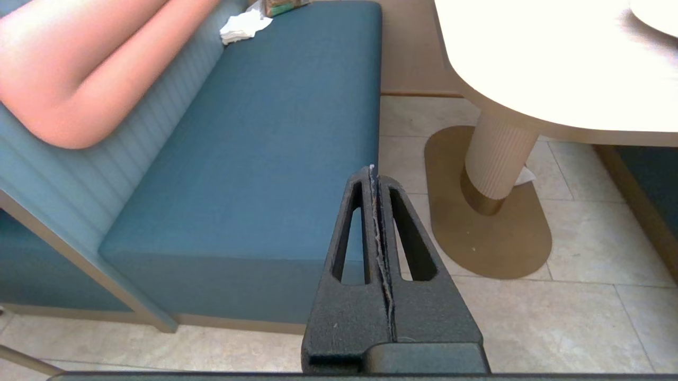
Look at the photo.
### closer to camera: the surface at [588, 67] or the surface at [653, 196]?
The surface at [588, 67]

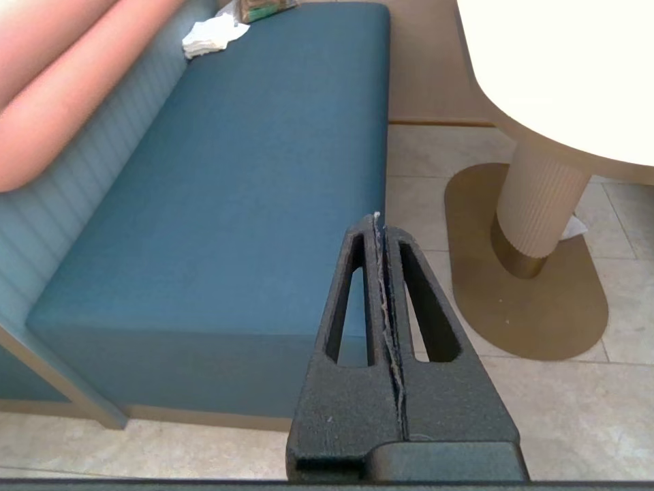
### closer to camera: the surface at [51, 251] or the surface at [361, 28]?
The surface at [51, 251]

